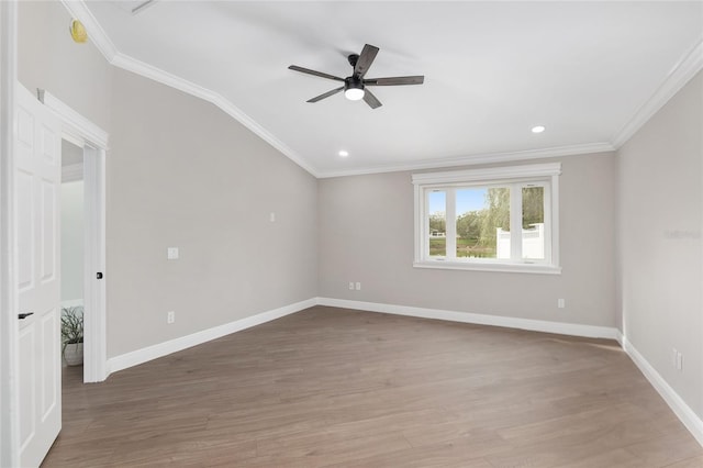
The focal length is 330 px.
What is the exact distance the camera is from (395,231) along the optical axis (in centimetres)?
535

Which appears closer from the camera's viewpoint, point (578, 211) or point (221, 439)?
point (221, 439)

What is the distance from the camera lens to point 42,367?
192 centimetres

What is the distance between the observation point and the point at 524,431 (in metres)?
2.16

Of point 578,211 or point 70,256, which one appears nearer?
point 578,211

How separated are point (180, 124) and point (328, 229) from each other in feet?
9.67

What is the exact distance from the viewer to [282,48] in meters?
2.90

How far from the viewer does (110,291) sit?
303 centimetres

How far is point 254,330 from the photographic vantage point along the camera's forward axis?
4434 mm

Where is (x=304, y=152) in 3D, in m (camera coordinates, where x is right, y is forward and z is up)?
(-0.75, 5.24, 1.32)

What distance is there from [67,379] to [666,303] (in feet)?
17.0

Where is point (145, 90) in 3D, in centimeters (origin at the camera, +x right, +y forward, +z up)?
(-213, 337, 148)

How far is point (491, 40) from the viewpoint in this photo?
8.13 ft

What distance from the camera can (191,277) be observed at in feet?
12.5

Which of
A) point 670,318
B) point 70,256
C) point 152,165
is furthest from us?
point 70,256

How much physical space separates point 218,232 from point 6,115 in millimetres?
2674

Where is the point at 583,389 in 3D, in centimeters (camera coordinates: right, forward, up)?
(195, 273, -131)

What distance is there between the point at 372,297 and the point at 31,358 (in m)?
4.32

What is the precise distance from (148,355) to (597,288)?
5.26 metres

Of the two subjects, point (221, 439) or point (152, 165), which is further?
point (152, 165)

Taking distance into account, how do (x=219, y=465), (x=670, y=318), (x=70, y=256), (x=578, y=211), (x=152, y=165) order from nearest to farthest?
(x=219, y=465) < (x=670, y=318) < (x=152, y=165) < (x=578, y=211) < (x=70, y=256)

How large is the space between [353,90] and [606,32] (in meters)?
1.83

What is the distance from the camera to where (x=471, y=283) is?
477 cm
